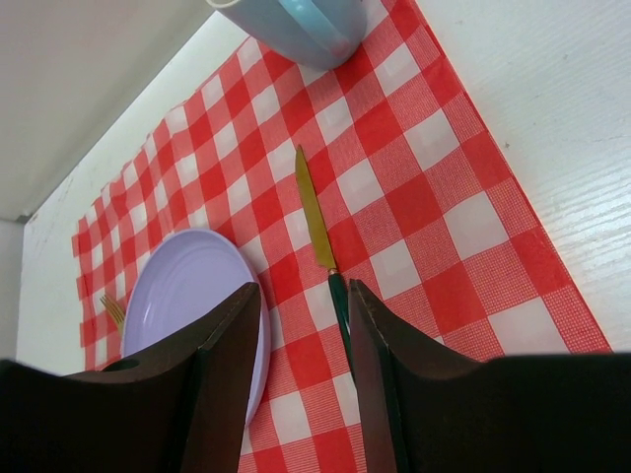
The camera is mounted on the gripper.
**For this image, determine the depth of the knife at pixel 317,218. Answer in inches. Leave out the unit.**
11.5

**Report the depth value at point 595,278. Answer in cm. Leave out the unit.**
18.7

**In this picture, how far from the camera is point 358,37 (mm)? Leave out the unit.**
283

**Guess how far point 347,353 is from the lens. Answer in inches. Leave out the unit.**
10.1

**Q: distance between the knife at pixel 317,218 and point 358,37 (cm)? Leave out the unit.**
13.5

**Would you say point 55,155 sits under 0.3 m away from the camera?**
No.

